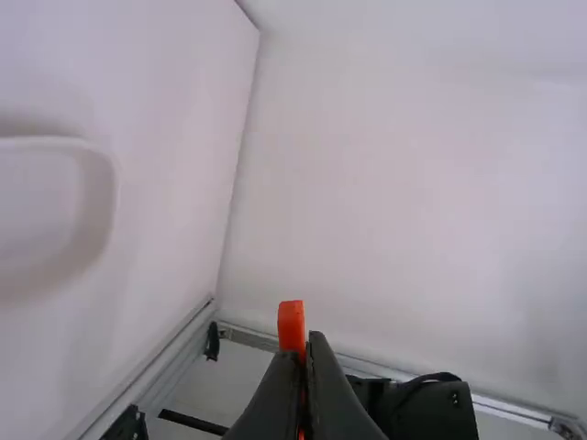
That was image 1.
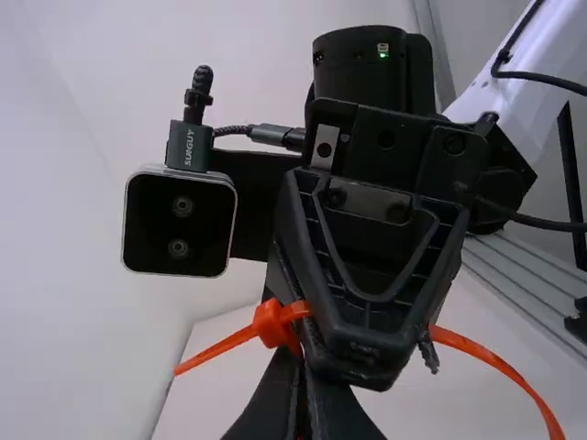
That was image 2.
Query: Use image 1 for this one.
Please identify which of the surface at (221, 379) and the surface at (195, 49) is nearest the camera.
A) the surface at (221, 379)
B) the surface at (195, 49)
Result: B
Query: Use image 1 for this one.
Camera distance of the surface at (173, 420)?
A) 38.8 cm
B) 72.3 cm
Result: B
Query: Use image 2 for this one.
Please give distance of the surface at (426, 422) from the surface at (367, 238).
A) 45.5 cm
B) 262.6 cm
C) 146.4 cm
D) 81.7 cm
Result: A
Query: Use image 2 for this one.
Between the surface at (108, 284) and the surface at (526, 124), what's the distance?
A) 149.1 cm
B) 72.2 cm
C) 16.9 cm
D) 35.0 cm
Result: B
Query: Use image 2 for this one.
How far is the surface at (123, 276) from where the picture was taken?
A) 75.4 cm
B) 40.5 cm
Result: A
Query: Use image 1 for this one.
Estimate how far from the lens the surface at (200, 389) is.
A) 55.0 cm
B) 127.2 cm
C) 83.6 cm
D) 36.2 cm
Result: C
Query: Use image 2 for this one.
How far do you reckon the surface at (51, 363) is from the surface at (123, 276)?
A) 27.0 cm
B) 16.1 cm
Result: A
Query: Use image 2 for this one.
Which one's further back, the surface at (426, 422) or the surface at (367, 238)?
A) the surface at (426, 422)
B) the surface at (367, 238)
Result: A
